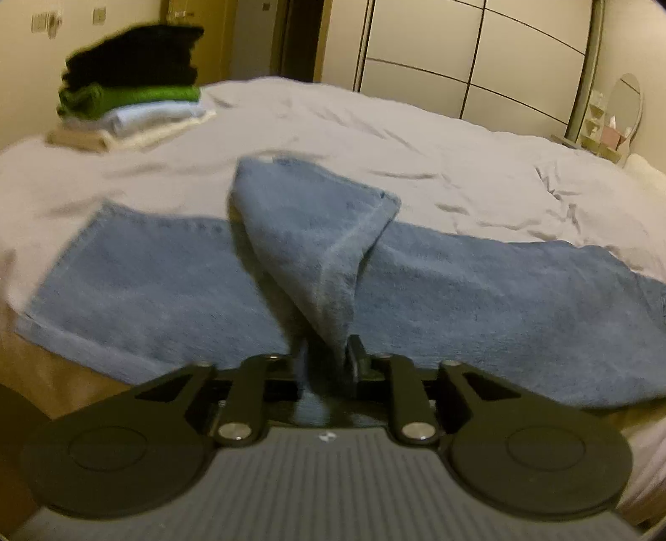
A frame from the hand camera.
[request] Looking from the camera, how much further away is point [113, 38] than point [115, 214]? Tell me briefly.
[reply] Depth difference is 9.4 centimeters.
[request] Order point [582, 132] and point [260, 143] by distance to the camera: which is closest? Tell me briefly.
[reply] Point [260, 143] is closer to the camera.
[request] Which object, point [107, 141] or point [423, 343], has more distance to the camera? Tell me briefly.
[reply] That would be point [107, 141].
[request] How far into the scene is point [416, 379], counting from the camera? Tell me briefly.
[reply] Roughly 8.9 centimeters.
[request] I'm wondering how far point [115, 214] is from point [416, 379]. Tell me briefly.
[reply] Just about 28.3 centimeters.
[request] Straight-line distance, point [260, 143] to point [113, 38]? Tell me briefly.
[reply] Best guess: 35.1 centimeters.
